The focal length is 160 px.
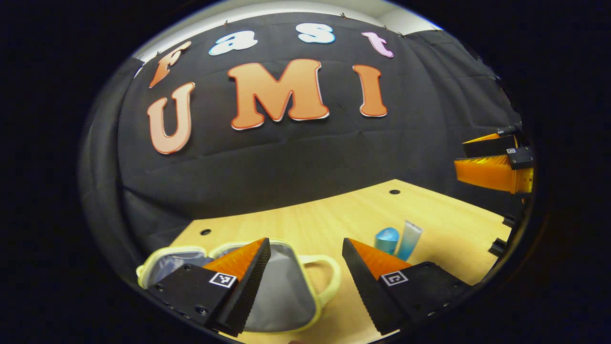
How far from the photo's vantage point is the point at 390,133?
67.0 centimetres

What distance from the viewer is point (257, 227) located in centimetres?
53.3

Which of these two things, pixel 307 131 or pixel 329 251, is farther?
pixel 307 131

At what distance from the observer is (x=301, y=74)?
19.83 inches

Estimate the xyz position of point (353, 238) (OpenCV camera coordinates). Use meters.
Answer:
(0.143, 0.209, 0.393)

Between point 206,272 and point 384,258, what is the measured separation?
0.127 m

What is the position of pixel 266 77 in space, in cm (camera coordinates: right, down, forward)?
(-15.4, -43.9, 47.8)

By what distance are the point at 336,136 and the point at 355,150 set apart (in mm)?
116

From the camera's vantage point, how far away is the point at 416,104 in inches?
24.66

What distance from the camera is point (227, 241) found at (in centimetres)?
43.8

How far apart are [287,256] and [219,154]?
0.486m

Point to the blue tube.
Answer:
[409, 239]

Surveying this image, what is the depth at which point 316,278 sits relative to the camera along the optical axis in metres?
0.265

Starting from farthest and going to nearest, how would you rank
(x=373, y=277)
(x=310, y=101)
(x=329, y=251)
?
1. (x=310, y=101)
2. (x=329, y=251)
3. (x=373, y=277)

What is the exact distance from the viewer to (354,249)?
0.115 meters

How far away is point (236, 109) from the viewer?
0.497 m

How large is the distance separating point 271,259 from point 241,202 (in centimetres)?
36.6

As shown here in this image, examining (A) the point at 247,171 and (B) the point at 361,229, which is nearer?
(B) the point at 361,229
